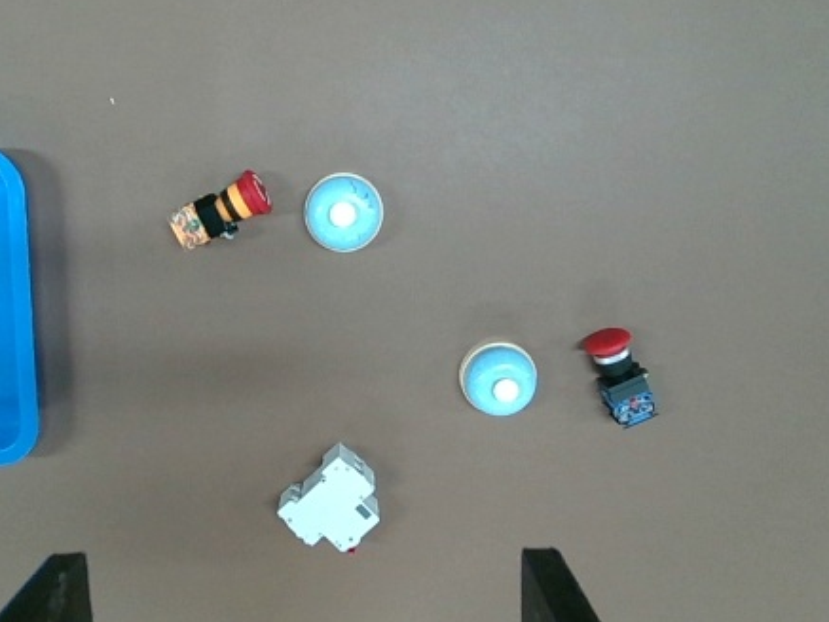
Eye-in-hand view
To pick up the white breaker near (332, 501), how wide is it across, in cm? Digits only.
8.4
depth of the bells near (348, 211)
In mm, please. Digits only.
568
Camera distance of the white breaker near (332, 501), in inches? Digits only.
24.1
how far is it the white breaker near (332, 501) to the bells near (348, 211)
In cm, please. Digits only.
24.1
